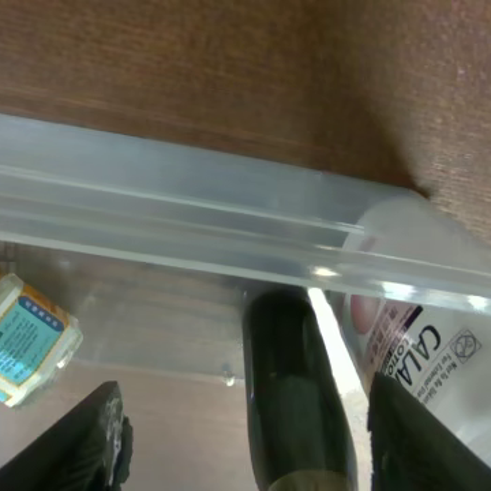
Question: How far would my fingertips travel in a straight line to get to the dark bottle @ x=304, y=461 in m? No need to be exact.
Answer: 0.05

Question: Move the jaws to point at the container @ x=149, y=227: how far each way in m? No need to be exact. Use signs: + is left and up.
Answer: (0.03, 0.00)

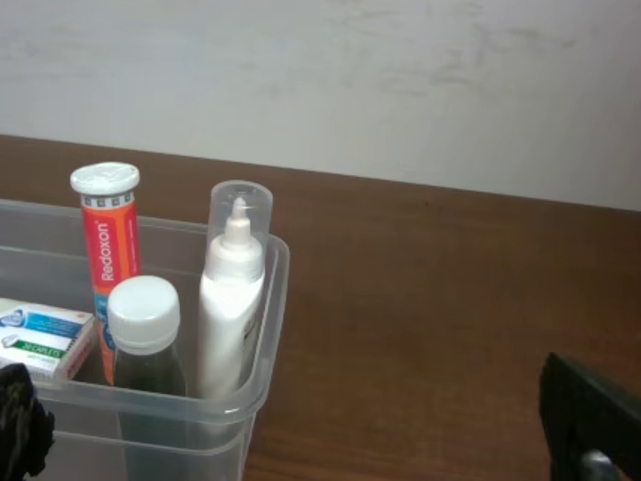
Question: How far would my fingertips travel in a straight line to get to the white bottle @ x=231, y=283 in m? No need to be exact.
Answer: 0.15

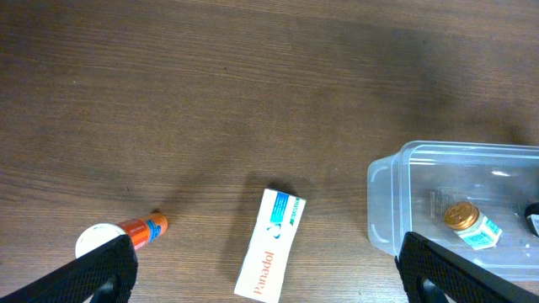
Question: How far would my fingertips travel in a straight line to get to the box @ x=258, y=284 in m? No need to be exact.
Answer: 0.23

